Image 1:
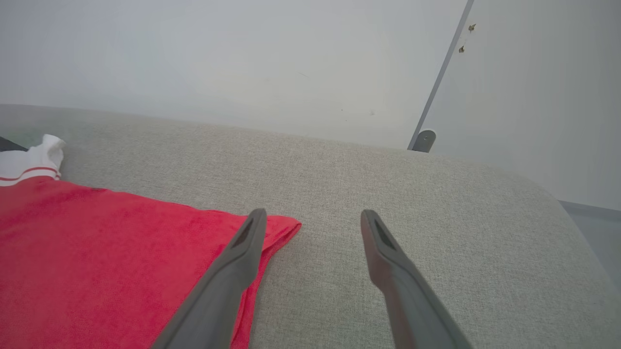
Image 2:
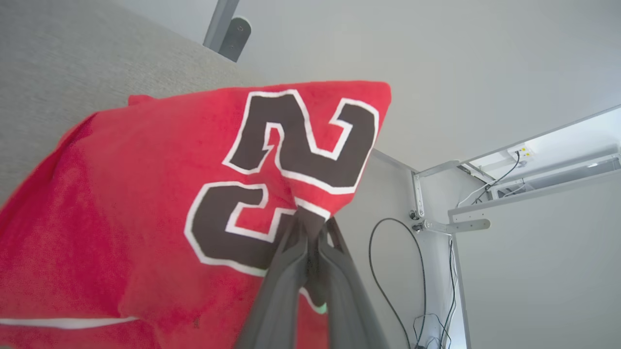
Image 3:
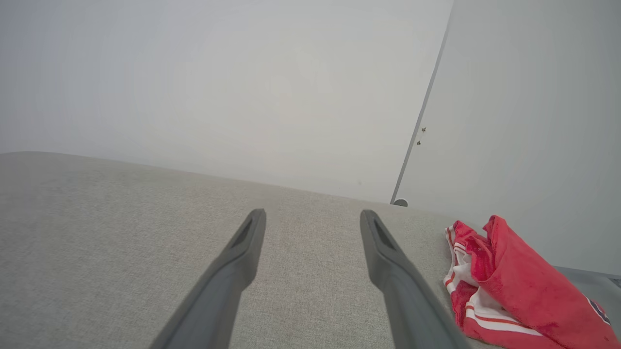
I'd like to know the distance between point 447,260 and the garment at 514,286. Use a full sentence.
Measured point to point, point 447,260 and the garment at 514,286 are 9.1 cm apart.
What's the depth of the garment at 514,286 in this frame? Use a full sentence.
Relative to the camera, the garment at 514,286 sits at a depth of 25.1 cm.
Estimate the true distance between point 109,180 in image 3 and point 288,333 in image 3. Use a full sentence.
The distance separating point 109,180 in image 3 and point 288,333 in image 3 is roughly 40.3 cm.
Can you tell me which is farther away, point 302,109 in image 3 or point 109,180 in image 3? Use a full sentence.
Of point 302,109 in image 3 and point 109,180 in image 3, the one sitting further away is point 302,109 in image 3.
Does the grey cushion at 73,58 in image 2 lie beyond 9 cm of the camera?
yes
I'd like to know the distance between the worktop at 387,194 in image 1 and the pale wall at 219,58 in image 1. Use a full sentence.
The 3D distance between the worktop at 387,194 in image 1 and the pale wall at 219,58 in image 1 comes to 41.9 cm.
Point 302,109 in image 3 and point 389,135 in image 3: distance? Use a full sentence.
distance from point 302,109 in image 3 to point 389,135 in image 3 is roughly 23.7 cm
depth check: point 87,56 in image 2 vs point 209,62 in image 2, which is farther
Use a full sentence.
Comparing point 209,62 in image 2 and point 87,56 in image 2, the more distant object is point 209,62 in image 2.
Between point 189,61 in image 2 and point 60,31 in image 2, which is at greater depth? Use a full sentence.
Of the two, point 189,61 in image 2 and point 60,31 in image 2, the farther is point 189,61 in image 2.
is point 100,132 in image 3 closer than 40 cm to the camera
no
